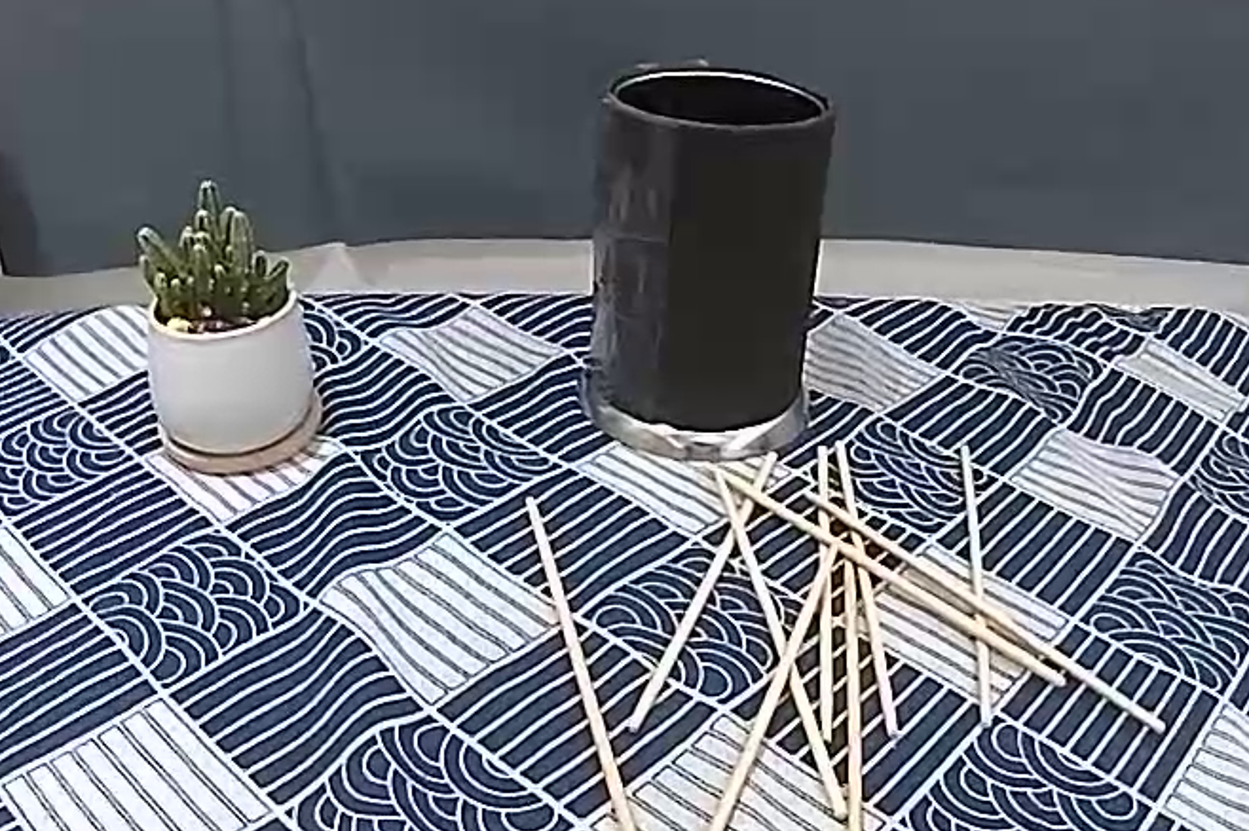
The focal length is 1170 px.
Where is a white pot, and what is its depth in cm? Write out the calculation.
Position in the image: (228, 393)
Edges: (151, 393), (311, 367)
Size in pixels = sqrt((311 - 151)^2 + (393 - 367)^2) = 162 px
True size: about 7.6 cm
Depth = focal length * true size / size in pixels = 1170 * 7.6 / 162 = 54.9 cm
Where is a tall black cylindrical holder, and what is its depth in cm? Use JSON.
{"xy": [714, 162], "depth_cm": 47.8}
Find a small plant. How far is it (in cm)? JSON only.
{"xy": [207, 272], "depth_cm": 49.2}
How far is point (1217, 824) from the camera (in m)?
0.39
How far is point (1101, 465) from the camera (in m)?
0.58
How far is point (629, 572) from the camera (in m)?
0.49
